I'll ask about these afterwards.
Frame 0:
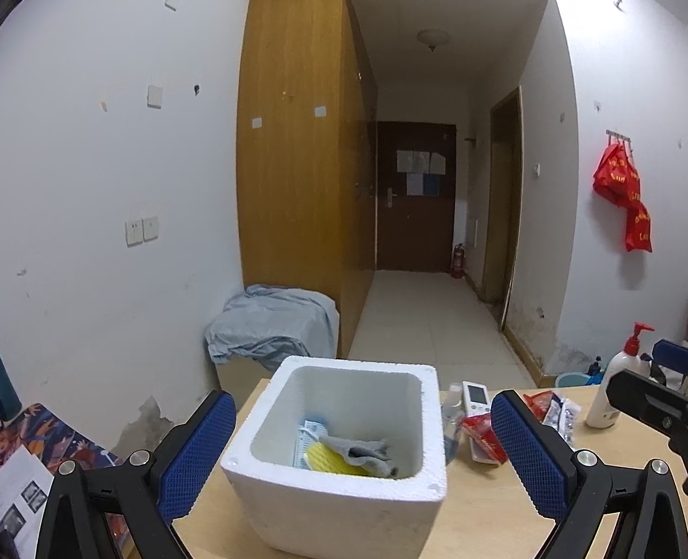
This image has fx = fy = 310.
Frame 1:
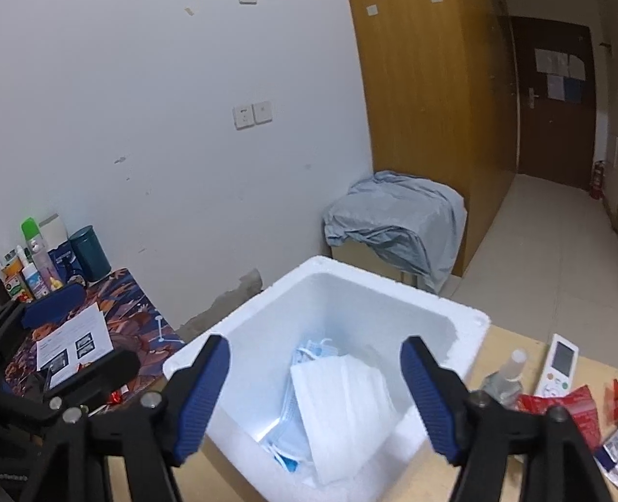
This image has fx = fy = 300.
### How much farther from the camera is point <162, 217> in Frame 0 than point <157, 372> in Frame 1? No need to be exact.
66 centimetres

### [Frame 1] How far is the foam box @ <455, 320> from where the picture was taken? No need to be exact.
Roughly 19 centimetres

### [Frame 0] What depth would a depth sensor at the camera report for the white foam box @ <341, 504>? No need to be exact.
Roughly 17 centimetres

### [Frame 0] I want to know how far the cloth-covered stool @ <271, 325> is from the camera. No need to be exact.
Roughly 137 centimetres

